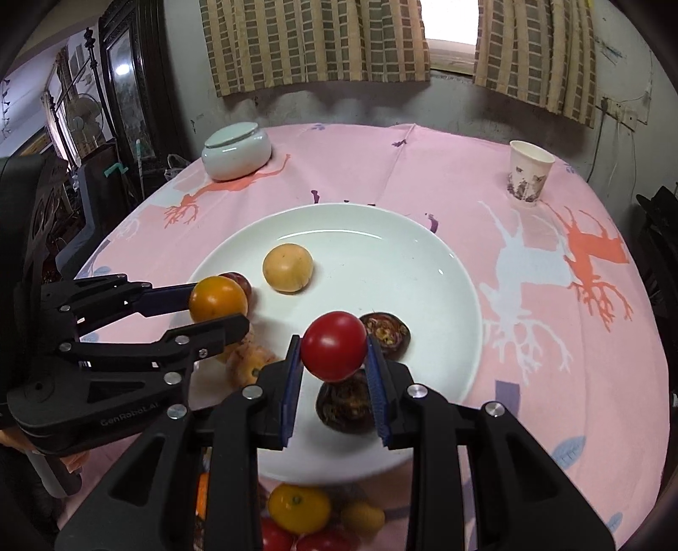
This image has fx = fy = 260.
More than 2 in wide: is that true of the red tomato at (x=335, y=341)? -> Nope.
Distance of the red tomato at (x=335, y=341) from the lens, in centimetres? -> 10.1 cm.
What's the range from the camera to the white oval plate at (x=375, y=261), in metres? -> 0.248 m.
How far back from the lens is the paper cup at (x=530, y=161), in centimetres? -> 24.6 cm.
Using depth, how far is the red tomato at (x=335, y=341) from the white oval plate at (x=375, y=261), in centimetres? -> 15.7 cm.
